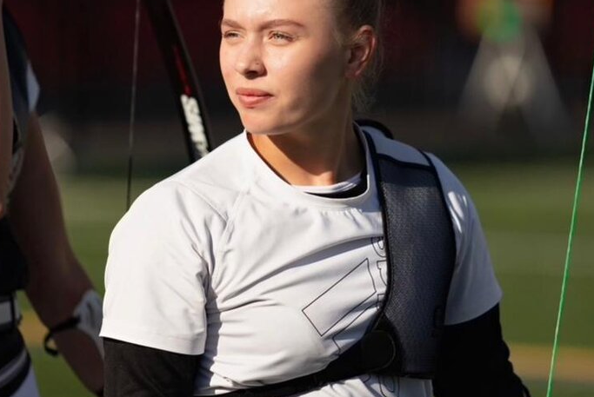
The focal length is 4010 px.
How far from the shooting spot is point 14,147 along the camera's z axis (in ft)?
24.6

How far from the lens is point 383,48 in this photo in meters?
6.87

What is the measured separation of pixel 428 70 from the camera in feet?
167

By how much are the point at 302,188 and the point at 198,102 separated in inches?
79.7

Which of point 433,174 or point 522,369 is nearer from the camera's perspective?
point 433,174

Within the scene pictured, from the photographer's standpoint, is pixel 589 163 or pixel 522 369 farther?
pixel 589 163

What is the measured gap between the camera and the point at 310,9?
6367 millimetres

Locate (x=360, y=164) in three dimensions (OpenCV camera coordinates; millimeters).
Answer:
(106, -57, 6679)

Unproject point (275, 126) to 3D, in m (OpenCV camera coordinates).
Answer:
(-0.03, -0.11, 6.30)

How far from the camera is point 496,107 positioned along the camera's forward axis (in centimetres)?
4885

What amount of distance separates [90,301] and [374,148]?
59.6 inches

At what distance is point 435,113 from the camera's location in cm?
4979

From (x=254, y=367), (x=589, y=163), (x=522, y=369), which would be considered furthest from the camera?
(x=589, y=163)

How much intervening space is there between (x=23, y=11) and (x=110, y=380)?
40926 millimetres

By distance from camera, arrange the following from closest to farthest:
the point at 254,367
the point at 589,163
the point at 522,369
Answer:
the point at 254,367
the point at 522,369
the point at 589,163

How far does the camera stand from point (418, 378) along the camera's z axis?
649 centimetres

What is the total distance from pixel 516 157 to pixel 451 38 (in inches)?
323

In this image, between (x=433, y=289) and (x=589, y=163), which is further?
(x=589, y=163)

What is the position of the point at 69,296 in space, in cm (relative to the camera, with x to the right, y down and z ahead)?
(-46, 20, 809)

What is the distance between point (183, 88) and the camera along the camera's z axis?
8.37 meters

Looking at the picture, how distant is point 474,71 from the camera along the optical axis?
50.2m

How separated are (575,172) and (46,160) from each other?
33386 mm

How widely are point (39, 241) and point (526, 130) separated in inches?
1609
